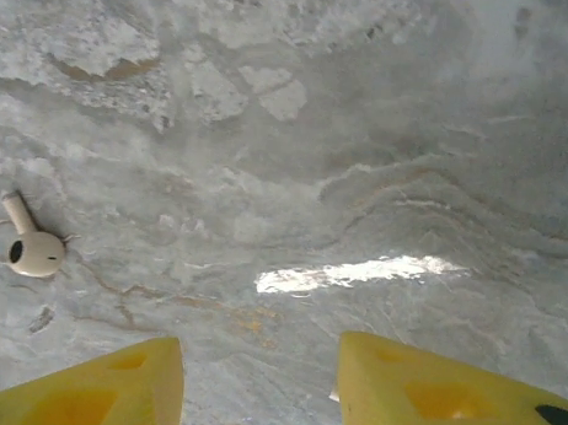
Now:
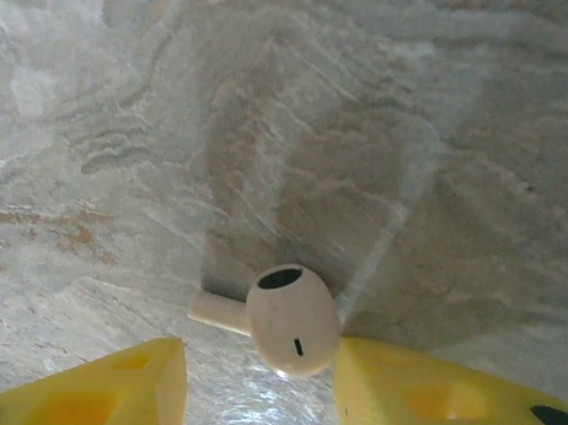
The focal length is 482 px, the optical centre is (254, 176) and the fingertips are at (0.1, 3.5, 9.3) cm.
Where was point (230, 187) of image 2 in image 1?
[381, 311]
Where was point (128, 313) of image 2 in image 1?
[269, 386]
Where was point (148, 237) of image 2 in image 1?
[306, 333]
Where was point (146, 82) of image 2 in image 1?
[338, 238]
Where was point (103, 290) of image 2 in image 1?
[255, 365]
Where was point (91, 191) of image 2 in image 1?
[271, 295]
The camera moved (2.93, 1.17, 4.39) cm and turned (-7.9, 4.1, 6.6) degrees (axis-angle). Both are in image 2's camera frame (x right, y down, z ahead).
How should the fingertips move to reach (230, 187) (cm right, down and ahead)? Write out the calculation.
Same point in image 1: (381, 311)
Lens distortion: small
Without the rotation = (381, 311) rotated by (7.9, -4.1, -6.6) degrees = (352, 227)
Parallax in x = 352 - 230 = 122 px
Pixels from centre = 352 - 254 = 98 px
Depth = (focal length * move right - pixels from centre * move ahead) / parallax = (482 * 2.93 - 98 * 4.39) / 122 = (1412.26 - 430.22) / 122 = 982.04 / 122 = 8.0 cm
Right of the camera = (x - centre x) * depth / focal length = (230 - 254) * 8.0 / 482 = -0.4 cm
Down from the camera = (y - centre y) * depth / focal length = (187 - 176) * 8.0 / 482 = 0.2 cm
Offset = (right, down, depth) - fingertips = (-0.4, 0.2, 8.0) - (0.1, 3.5, 9.3) = (-0.5, -3.3, -1.3) cm
Between the fingers? no
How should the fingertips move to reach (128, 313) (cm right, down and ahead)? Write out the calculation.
Same point in image 1: (269, 386)
Lens distortion: small
Without the rotation = (269, 386) rotated by (7.9, -4.1, -6.6) degrees = (254, 310)
Parallax in x = 254 - 128 = 126 px
Pixels from centre = 254 - 254 = 0 px
Depth = (focal length * move right - pixels from centre * move ahead) / parallax = (482 * 2.93 - 0 * 4.39) / 126 = (1412.26 - 0) / 126 = 1412.26 / 126 = 11.2 cm
Right of the camera = (x - centre x) * depth / focal length = (128 - 254) * 11.2 / 482 = -2.9 cm
Down from the camera = (y - centre y) * depth / focal length = (313 - 176) * 11.2 / 482 = 3.2 cm
Offset = (right, down, depth) - fingertips = (-2.9, 3.2, 11.2) - (0.1, 3.5, 9.3) = (-3.0, -0.3, 1.9) cm
Between the fingers? no
